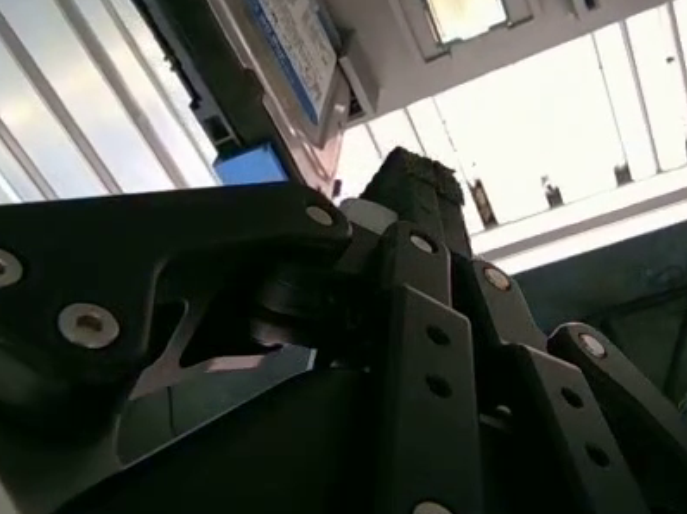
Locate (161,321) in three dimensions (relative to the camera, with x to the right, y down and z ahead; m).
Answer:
(-0.026, 0.009, 0.099)

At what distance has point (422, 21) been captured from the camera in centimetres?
32.5

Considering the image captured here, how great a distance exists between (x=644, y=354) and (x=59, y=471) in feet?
5.15

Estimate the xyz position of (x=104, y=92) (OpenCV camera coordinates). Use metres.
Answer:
(-0.131, -0.091, 0.377)

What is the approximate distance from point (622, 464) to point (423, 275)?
0.142 ft

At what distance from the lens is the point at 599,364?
11.5cm

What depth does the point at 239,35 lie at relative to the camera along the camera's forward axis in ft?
0.67

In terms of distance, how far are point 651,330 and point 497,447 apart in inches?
58.67

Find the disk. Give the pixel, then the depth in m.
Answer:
(263,12), 0.232 m

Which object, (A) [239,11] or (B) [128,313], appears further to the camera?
(A) [239,11]

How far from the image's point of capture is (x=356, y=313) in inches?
4.50

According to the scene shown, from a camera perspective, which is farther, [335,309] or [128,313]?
[335,309]

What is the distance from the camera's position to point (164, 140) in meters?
0.39

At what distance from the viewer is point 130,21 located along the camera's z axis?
0.35m

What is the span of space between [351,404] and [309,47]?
0.697 feet

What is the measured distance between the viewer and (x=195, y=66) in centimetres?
20.4

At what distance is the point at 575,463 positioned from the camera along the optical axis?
83mm

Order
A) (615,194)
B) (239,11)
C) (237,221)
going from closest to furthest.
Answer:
(237,221)
(239,11)
(615,194)
